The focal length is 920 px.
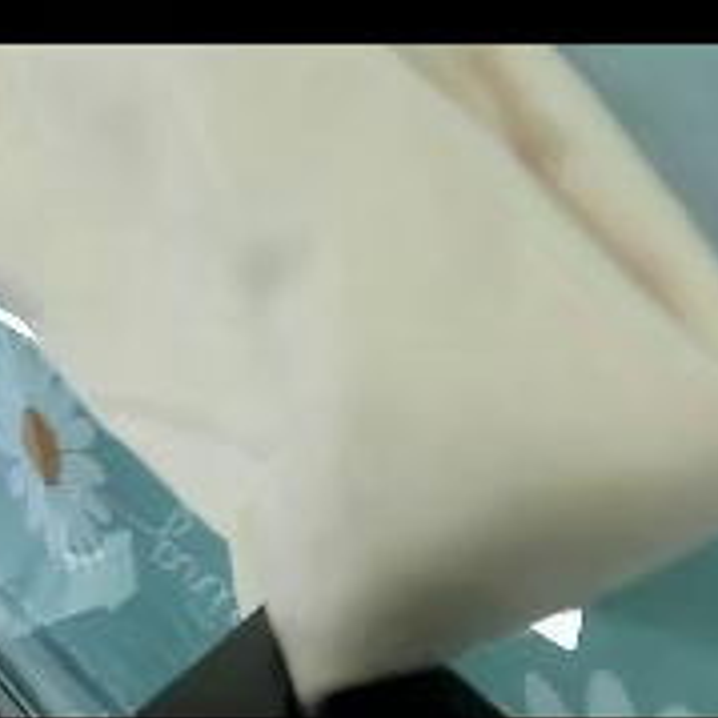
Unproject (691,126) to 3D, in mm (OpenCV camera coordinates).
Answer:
(61, -43, 178)

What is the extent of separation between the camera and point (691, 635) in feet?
0.66

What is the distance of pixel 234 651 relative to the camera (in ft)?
0.49

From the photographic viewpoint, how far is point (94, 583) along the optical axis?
1.431 ft

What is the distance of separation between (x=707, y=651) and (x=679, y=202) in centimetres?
9.5

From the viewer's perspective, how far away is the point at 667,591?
0.20 meters

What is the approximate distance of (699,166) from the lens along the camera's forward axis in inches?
7.05

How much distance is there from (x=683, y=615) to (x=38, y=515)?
0.35 meters

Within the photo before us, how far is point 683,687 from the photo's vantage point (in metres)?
0.20

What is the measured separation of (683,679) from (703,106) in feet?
0.40

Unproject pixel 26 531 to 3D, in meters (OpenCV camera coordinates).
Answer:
(-0.176, 0.091, 0.472)

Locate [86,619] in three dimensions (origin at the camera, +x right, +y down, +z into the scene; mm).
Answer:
(-138, 131, 449)

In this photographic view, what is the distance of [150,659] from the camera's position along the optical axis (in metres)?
0.41

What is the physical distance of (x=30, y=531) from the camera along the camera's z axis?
0.47m

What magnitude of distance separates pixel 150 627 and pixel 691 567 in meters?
0.28

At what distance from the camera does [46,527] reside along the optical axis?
1.508ft
